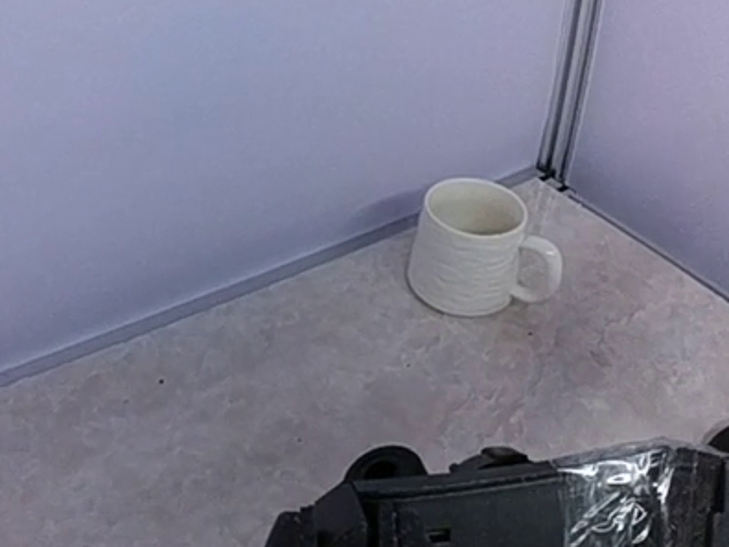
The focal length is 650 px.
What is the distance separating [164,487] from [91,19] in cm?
32.2

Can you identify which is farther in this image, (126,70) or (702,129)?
(702,129)

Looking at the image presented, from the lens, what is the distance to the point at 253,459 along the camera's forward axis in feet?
1.43

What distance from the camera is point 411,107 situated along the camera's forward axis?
0.62 meters

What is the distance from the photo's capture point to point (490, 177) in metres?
0.76

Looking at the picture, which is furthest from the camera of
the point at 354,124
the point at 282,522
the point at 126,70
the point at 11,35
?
the point at 354,124

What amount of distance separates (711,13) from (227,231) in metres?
0.53

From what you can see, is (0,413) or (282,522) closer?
(282,522)

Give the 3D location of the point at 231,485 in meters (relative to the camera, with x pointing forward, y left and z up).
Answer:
(0.420, 0.089, -0.144)

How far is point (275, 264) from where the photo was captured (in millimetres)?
624

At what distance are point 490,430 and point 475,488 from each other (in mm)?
383

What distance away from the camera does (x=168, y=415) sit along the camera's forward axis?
1.511 feet

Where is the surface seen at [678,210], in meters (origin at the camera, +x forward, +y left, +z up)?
(0.692, -0.364, 0.066)

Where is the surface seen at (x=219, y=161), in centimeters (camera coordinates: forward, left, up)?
(52.1, 11.9, 9.2)

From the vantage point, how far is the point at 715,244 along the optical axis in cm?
66.5

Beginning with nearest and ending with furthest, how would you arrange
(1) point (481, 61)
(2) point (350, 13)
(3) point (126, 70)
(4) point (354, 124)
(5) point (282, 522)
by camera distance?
(5) point (282, 522), (3) point (126, 70), (2) point (350, 13), (4) point (354, 124), (1) point (481, 61)

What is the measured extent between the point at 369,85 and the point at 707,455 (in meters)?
0.52

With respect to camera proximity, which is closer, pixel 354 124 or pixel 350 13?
pixel 350 13

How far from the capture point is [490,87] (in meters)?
0.68

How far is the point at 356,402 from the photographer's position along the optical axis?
484mm

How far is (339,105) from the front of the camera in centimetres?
56.5

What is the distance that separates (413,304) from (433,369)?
0.08m

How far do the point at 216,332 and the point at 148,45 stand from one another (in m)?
0.24
